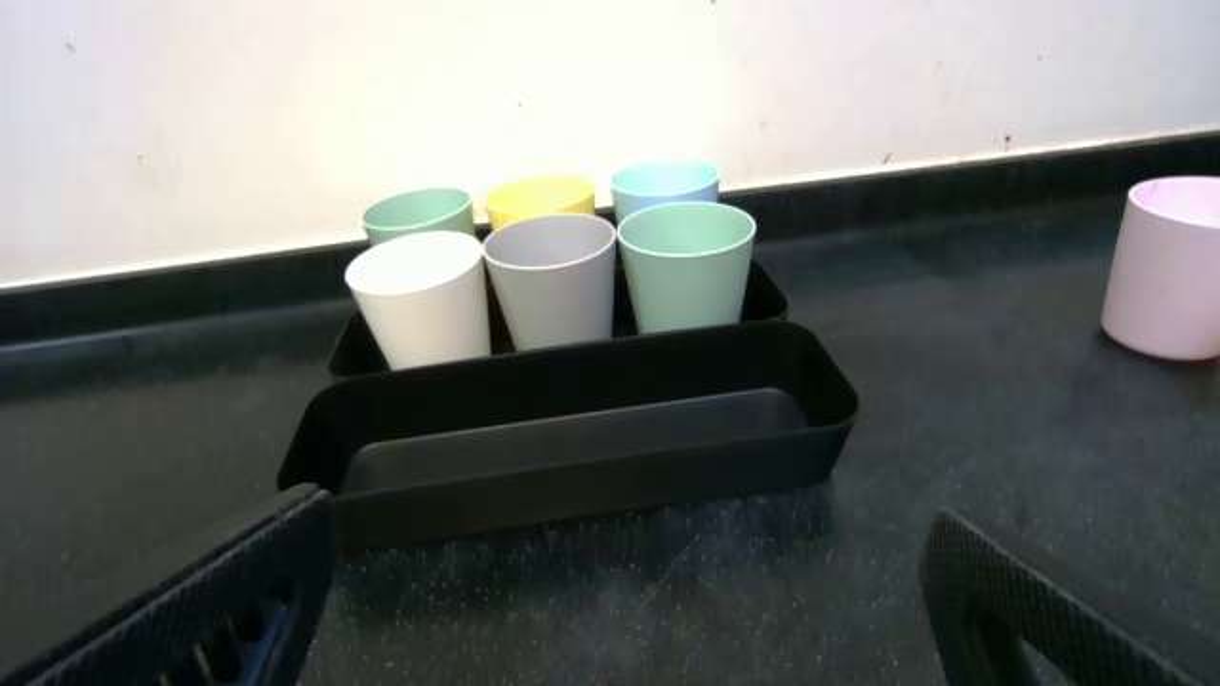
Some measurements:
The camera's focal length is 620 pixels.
Length of the black tray seen at <706, 412>? Give it in cm. No need to be exact.
Answer: 26 centimeters.
I'm about to grab the white cup seen at <422, 294>. How wide is it? Give it in cm. No need to be exact.
Answer: 6 centimeters.
Work out how far the black tray seen at <706, 412> is from the yellow cup seen at <569, 189>. Give it in cm. No need to be exact.
Answer: 19 centimeters.
Depth-wise, which is further back, the black tray seen at <706, 412> or the yellow cup seen at <569, 189>?
Answer: The yellow cup.
